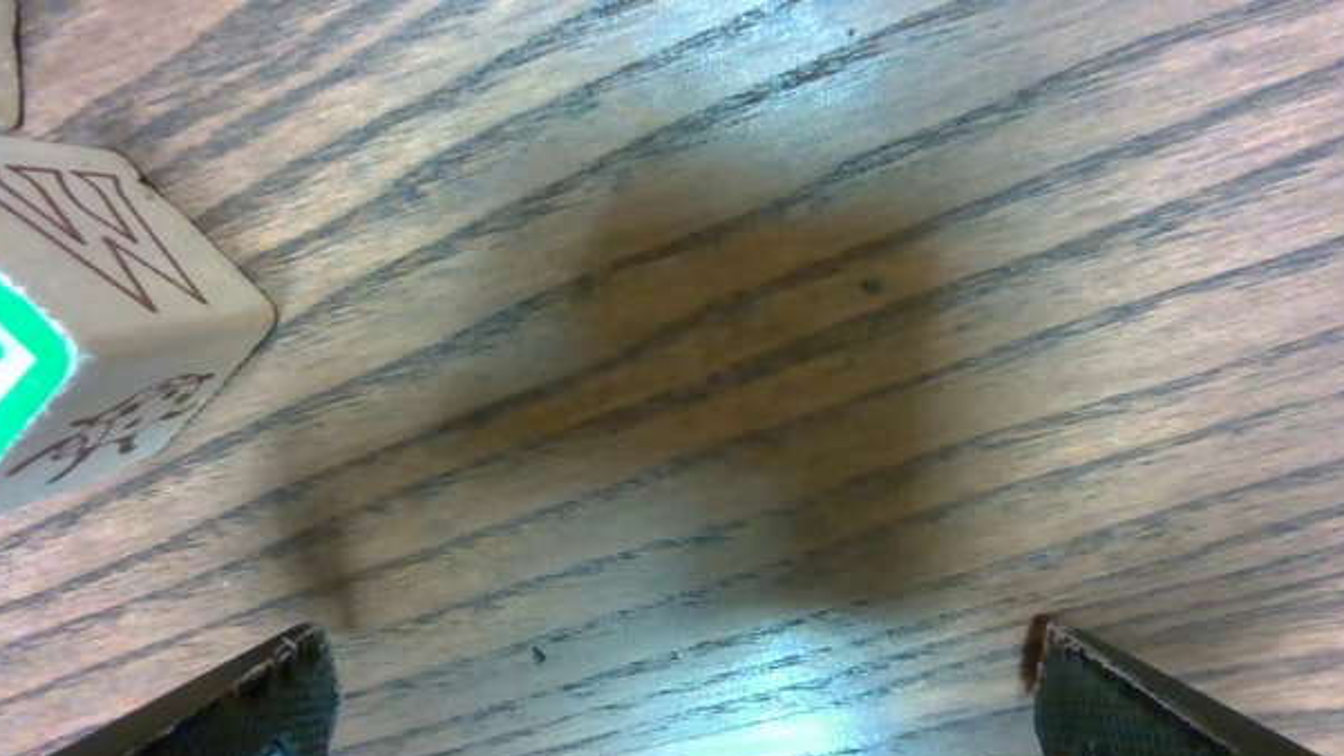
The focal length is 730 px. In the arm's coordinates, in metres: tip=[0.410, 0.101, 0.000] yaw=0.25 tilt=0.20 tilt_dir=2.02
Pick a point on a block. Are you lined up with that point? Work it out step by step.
Block: at (119, 314)
Going straight down, the gripper lands at: (683, 633)
Gap right in the picture ≈ -0.056 m
Gap up in the picture ≈ 0.046 m
Picture right, in the arm's axes = (cos(yaw), sin(yaw)) = (cos(0.25), sin(0.25)) = (0.969, 0.247)
Picture up, in the arm's axes = (-sin(yaw), cos(yaw)) = (-0.247, 0.969)
Move = gap right × picture right + gap up × picture up = -0.056 × (0.969, 0.247) + 0.046 × (-0.247, 0.969) = (-0.066, 0.031) m
Target = tip + move = (0.410, 0.101) + (-0.066, 0.031) = (0.344, 0.132) m
Distance to move = √((-0.066)² + 0.031²) = 0.073 m
Lined up (within 0.02 m)? 0.073 ≥ 0.02, so no
